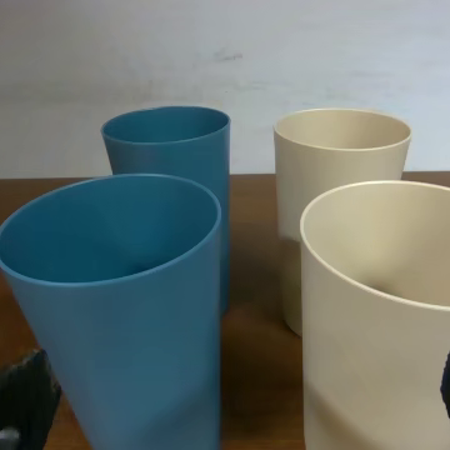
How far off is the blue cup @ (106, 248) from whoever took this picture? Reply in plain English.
Looks like 8.2 in.

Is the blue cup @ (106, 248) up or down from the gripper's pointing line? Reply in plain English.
Go down.

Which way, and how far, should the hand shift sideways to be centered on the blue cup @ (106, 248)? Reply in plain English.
Looks like 2.9 in left.

